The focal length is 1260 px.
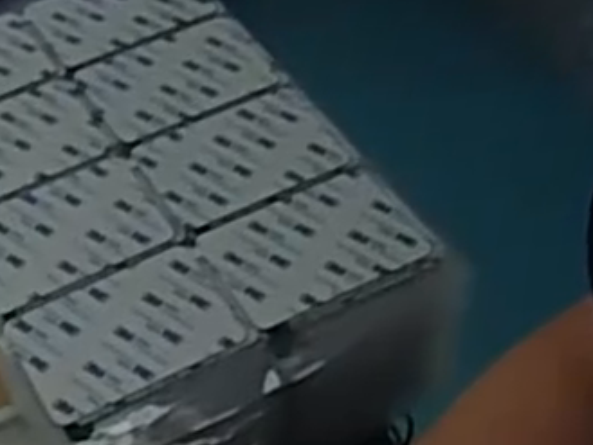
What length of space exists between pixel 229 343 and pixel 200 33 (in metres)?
0.247

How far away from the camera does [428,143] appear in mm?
1784

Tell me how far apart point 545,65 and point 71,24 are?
988 mm

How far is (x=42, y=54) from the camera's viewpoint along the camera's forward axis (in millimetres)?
832

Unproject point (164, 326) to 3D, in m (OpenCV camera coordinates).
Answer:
(-0.072, 0.057, 0.685)

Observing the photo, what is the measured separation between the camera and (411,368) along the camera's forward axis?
749 millimetres

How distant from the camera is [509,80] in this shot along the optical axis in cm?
171.7

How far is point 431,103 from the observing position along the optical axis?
5.727 feet

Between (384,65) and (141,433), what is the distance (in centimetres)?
117.1

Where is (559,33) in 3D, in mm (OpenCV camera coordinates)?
(338, -245, 1680)

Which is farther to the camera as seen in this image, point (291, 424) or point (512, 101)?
point (512, 101)

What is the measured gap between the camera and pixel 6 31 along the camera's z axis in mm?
846

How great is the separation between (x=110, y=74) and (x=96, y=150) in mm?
68

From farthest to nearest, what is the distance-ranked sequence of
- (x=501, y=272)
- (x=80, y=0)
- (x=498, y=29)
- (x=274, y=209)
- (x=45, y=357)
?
1. (x=501, y=272)
2. (x=498, y=29)
3. (x=80, y=0)
4. (x=274, y=209)
5. (x=45, y=357)

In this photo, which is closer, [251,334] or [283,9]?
[251,334]

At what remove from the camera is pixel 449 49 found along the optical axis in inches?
67.29

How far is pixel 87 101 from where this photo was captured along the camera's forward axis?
0.795 metres

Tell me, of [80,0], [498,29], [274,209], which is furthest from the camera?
[498,29]

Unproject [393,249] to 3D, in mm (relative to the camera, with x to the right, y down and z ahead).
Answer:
(54, 15, 721)

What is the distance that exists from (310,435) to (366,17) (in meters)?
1.101

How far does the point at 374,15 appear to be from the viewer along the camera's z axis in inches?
70.04

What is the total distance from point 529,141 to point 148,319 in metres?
1.166
